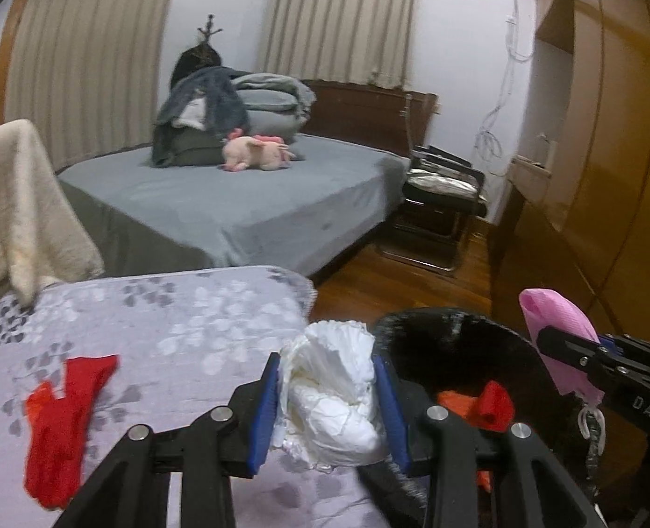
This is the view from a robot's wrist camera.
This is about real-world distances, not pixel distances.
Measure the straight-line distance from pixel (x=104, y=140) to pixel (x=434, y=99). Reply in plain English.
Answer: The straight-line distance between pixel (x=104, y=140) and pixel (x=434, y=99) is 2.73 m.
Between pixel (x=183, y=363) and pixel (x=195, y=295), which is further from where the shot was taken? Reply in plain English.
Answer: Between pixel (x=195, y=295) and pixel (x=183, y=363), the greater distance from the camera belongs to pixel (x=195, y=295).
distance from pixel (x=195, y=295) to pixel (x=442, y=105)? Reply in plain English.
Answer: Taking depth into account, pixel (x=195, y=295) and pixel (x=442, y=105) are 2.34 m apart.
